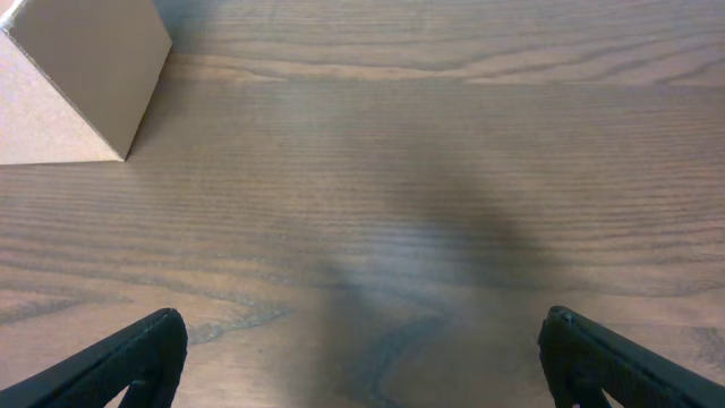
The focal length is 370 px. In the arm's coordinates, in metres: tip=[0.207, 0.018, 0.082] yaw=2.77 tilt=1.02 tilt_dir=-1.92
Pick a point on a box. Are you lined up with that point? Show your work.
Box: pixel (84, 47)
Going straight down, the gripper lands at: (366, 387)
Gap right in the picture ~ -0.163 m
Gap up in the picture ~ 0.170 m
Picture right, in the arm's axes = (cos(yaw), sin(yaw)) = (cos(2.77), sin(2.77)) = (-0.932, 0.363)
Picture up, in the arm's axes = (-sin(yaw), cos(yaw)) = (-0.363, -0.932)
Move = gap right * picture right + gap up * picture up = -0.163 * (-0.932, 0.363) + 0.170 * (-0.363, -0.932) = (0.090, -0.218) m
Target = tip + move = (0.207, 0.018) + (0.090, -0.218) = (0.297, -0.200) m
Length of the move = sqrt(0.090**2 + (-0.218)**2) = 0.236 m
Lined up (within 0.02 m)? 0.236 >= 0.02, so no
